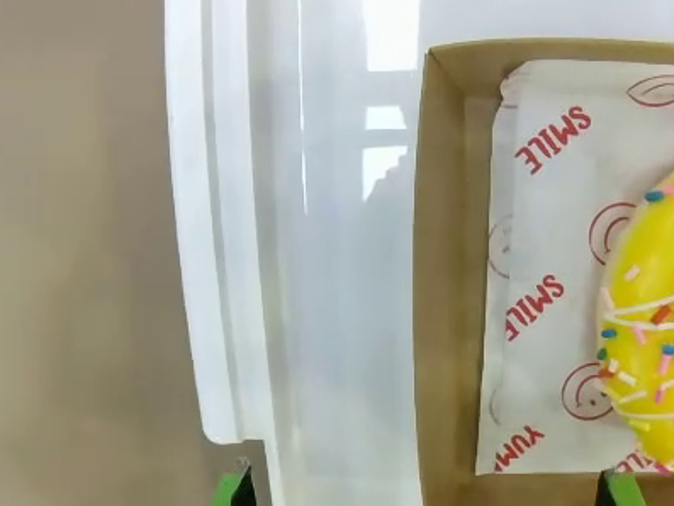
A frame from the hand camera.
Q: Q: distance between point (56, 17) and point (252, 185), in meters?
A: around 0.087 metres
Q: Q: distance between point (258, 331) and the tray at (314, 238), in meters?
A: around 0.028 metres
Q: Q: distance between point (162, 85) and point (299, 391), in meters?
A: around 0.093 metres
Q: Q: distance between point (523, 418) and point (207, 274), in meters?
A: around 0.095 metres
